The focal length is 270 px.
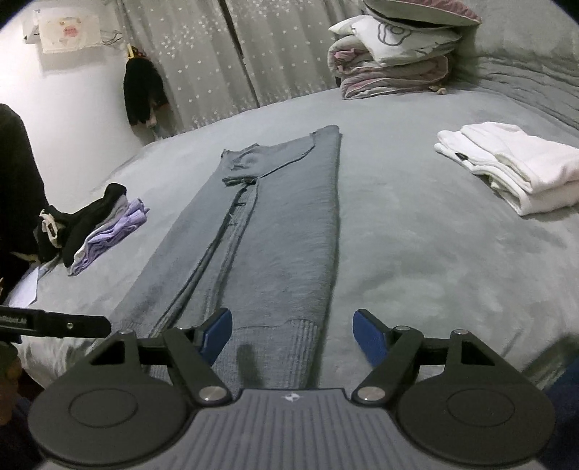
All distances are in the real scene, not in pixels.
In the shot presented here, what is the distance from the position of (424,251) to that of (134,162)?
1655mm

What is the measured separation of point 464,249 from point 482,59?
2.892 ft

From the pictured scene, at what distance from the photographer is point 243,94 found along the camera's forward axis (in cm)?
233.8

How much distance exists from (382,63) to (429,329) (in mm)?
971

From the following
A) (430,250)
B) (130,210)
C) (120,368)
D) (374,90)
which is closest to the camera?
(120,368)

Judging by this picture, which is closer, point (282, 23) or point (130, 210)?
point (130, 210)

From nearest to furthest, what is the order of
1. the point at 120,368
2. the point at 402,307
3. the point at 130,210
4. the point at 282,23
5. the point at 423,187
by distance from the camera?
the point at 120,368, the point at 402,307, the point at 423,187, the point at 130,210, the point at 282,23

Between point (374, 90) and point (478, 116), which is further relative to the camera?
point (374, 90)

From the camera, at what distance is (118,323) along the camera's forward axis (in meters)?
0.23

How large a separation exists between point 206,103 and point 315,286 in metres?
2.84

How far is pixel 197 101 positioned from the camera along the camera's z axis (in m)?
2.38

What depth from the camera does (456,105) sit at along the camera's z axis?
20.94 inches

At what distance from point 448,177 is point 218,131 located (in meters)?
1.09

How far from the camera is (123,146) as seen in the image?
2175mm

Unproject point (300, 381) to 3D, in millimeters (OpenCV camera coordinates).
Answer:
(5, 72, 136)

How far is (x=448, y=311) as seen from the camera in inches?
5.90

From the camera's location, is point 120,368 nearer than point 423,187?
Yes

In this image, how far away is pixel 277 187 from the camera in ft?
1.19

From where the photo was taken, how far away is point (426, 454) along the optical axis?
0.03 metres

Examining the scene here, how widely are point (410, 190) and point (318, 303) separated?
0.18 meters

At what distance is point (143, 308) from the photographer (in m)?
0.24

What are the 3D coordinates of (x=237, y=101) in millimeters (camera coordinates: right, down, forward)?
(-540, -1503, 2389)

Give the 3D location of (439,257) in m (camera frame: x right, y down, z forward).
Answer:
(0.116, 0.005, 0.188)
